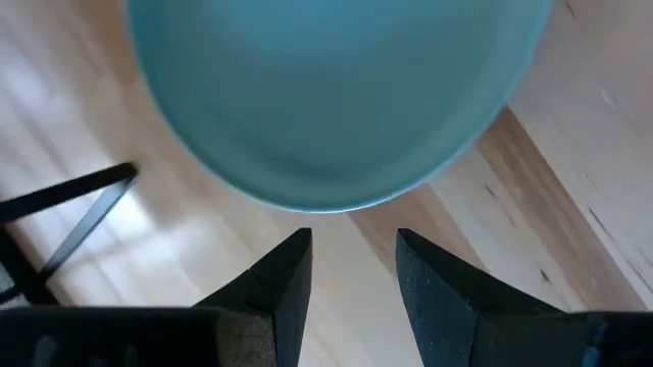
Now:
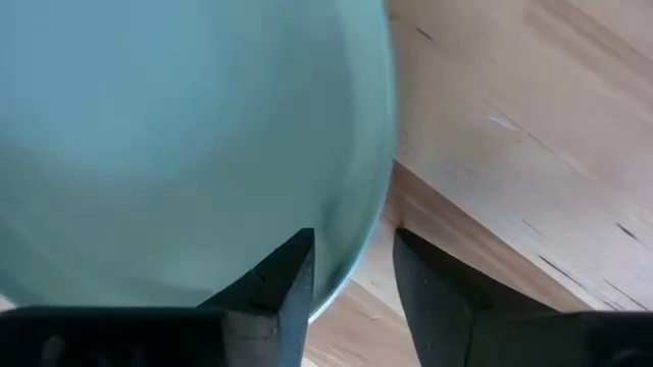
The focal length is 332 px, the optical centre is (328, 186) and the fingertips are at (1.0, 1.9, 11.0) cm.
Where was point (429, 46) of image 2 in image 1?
[573, 22]
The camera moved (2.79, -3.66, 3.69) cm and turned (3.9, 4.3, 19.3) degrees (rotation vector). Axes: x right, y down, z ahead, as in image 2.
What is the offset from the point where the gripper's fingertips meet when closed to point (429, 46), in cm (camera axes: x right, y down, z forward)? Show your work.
In image 1: (573, 22)
Lens distortion: small
With the camera's turn undone = (573, 22) rotated by (-3.9, -4.3, -19.3) degrees = (471, -6)
Shift in y = -6 - 46 = -52 px
Pixels from centre = -6 - 186 = -192 px
Depth = (focal length * move down - pixels from centre * move ahead) / shift = (332 * (-3.66) - (-192) * 3.69) / (-52) = (-1215.12 - (-708.48)) / (-52) = -506.64 / (-52) = 9.7 cm
Right of the camera = (x - centre x) * depth / focal length = (429 - 328) * 9.7 / 332 = 3.0 cm
Down from the camera = (y - centre y) * depth / focal length = (46 - 186) * 9.7 / 332 = -4.1 cm
Offset = (right, down, depth) - fingertips = (3.0, -4.1, 9.7) - (1.0, 1.9, 11.0) = (2.0, -6.0, -1.3) cm
Is that point where the fingertips would close? no
